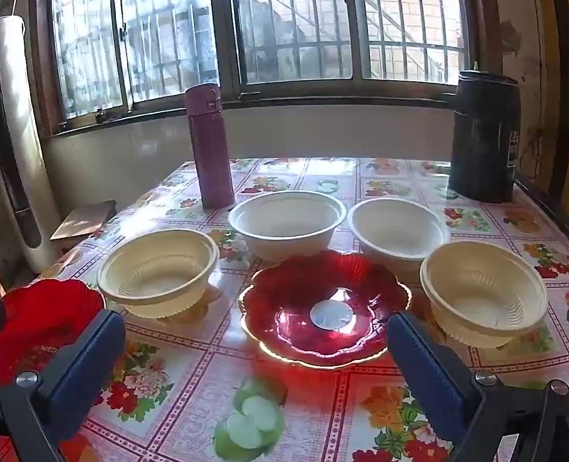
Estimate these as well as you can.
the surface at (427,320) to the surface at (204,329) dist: 0.227 meters
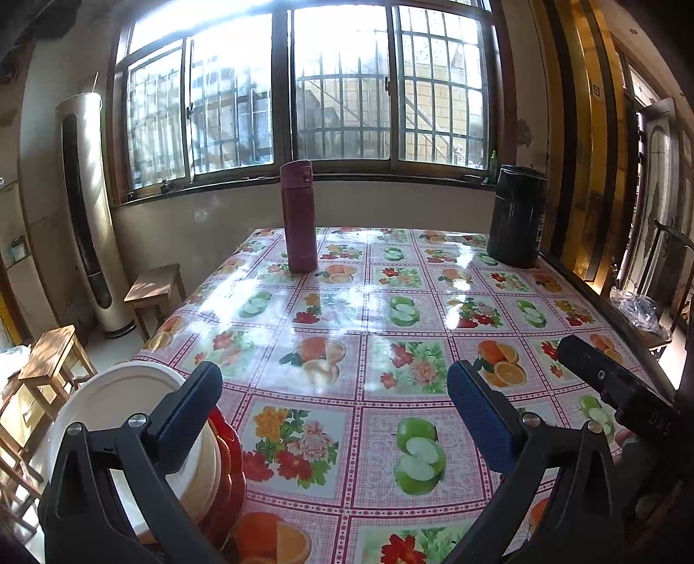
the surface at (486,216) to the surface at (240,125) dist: 1.538 meters
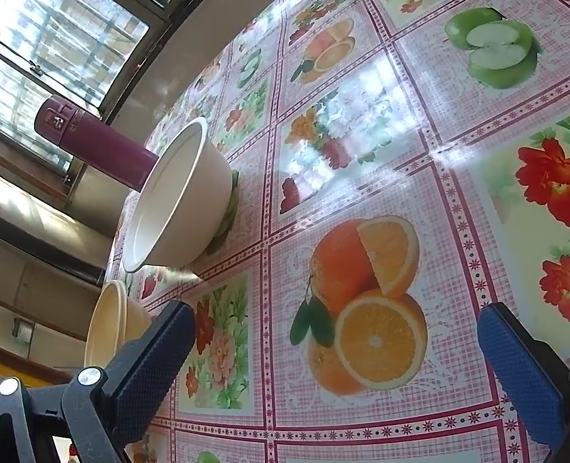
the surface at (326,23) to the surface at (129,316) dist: 0.357 meters
